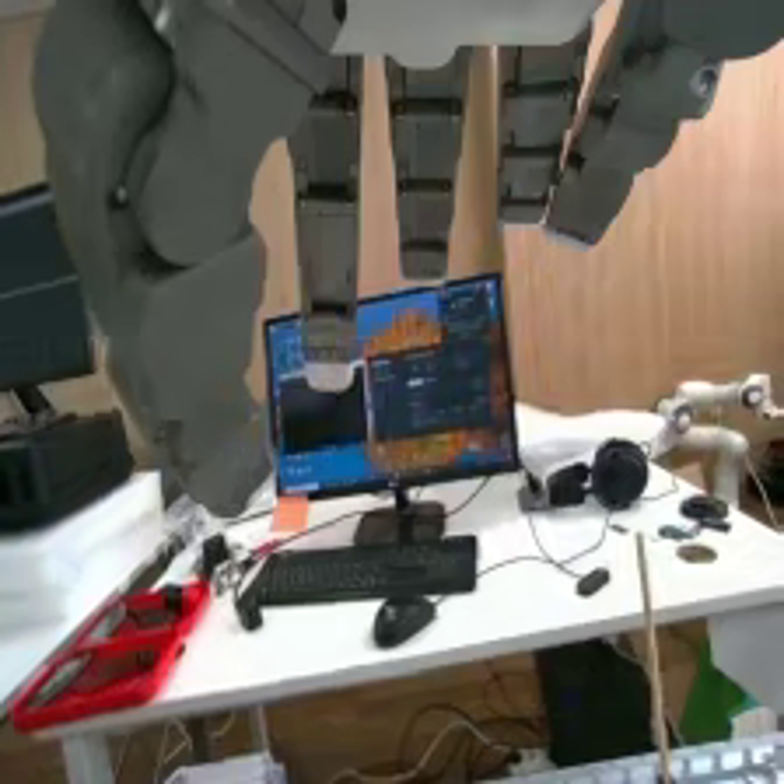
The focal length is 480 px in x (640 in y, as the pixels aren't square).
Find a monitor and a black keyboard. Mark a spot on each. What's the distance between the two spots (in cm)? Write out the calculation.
Monitor: at (428, 397), depth ≈ 103.5 cm
Black keyboard: at (446, 565), depth ≈ 86.4 cm
Gap across the image ≈ 22.7 cm
Depth gap = 103.5 − 86.4 = 17.1 cm
Straight-line distance = √(gap across the image² + depth gap²) = √(22.7² + 17.1²) = 28.4 cm
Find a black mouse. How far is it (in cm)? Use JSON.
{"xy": [400, 617], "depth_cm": 71.8}
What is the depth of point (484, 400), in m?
1.017
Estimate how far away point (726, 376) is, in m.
2.608
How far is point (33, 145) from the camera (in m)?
2.665
